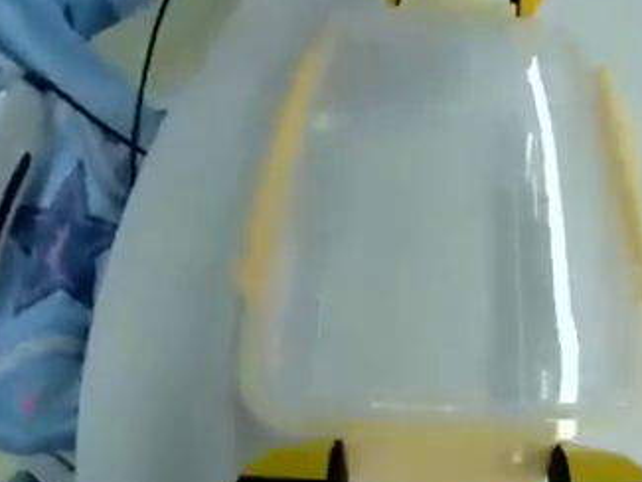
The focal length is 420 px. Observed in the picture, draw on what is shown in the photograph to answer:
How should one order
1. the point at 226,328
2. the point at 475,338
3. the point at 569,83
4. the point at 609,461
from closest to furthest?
the point at 609,461 < the point at 475,338 < the point at 226,328 < the point at 569,83

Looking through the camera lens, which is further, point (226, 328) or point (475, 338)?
point (226, 328)

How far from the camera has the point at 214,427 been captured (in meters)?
0.198

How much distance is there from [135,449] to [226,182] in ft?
0.559

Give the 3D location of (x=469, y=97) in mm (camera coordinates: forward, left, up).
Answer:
(257, -95, 99)

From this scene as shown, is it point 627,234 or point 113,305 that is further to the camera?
point 113,305

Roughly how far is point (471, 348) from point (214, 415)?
0.138m

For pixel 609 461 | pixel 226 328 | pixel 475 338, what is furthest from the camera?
pixel 226 328

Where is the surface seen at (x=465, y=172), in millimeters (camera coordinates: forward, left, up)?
(232, -83, 41)

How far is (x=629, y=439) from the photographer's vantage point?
0.146m

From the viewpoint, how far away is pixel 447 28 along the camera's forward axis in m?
0.297

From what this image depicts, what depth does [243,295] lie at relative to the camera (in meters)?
0.227

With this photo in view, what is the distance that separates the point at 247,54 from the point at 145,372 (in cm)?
25.1

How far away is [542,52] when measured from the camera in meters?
0.270

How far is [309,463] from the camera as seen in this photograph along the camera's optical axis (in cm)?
9.3

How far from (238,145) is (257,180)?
3.7cm

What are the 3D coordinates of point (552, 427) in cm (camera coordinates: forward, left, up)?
(16.1, -10.5, -9.1)

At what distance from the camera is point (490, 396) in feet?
0.577

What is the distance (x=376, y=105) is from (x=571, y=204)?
14.1 cm

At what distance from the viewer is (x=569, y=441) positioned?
0.510ft

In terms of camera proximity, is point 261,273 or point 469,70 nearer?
point 261,273

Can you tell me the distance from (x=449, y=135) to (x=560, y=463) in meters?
0.209

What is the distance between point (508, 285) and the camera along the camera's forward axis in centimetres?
19.7
